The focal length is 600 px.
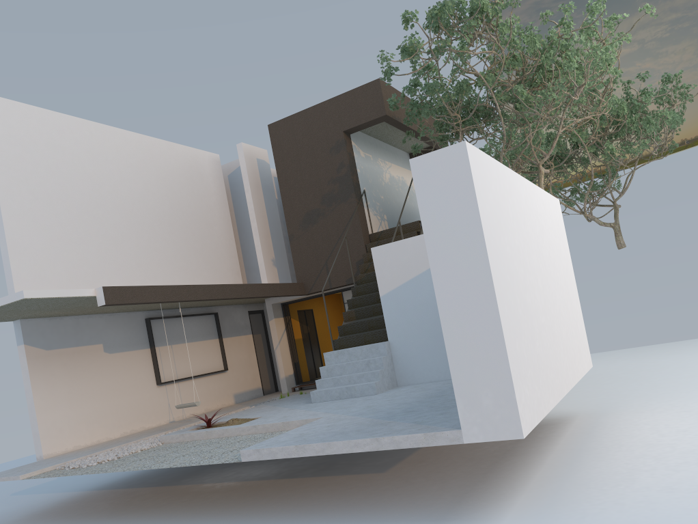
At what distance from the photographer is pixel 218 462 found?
6.07 meters

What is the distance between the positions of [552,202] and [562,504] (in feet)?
14.1

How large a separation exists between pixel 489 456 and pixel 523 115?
5862mm

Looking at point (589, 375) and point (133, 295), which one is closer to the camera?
point (133, 295)

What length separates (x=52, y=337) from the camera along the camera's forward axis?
9.65 m

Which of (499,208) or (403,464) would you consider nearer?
(499,208)

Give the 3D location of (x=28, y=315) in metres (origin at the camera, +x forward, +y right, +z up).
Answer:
(8.99, -4.80, -0.80)

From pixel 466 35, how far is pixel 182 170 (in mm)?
7187

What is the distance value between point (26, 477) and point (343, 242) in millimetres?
7048

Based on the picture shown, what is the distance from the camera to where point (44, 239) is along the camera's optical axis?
9999 mm

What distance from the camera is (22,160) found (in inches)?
395

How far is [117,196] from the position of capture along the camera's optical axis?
1158 cm

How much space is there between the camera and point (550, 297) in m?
6.55

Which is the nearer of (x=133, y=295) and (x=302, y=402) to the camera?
(x=133, y=295)

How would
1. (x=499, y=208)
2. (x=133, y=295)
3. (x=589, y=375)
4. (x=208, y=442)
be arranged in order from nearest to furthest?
(x=499, y=208) < (x=208, y=442) < (x=133, y=295) < (x=589, y=375)

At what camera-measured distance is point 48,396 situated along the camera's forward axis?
9334 mm

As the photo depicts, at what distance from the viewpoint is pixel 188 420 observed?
11.1 metres

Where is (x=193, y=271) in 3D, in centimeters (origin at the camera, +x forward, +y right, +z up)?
(1287, -331, -21)

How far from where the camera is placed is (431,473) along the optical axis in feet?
21.4

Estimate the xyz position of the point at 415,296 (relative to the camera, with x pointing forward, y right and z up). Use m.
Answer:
(9.31, 1.03, -0.54)

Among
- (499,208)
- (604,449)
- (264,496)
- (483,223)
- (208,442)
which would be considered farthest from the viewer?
(208,442)

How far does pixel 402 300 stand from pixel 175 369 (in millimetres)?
5056

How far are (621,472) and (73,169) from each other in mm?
9855
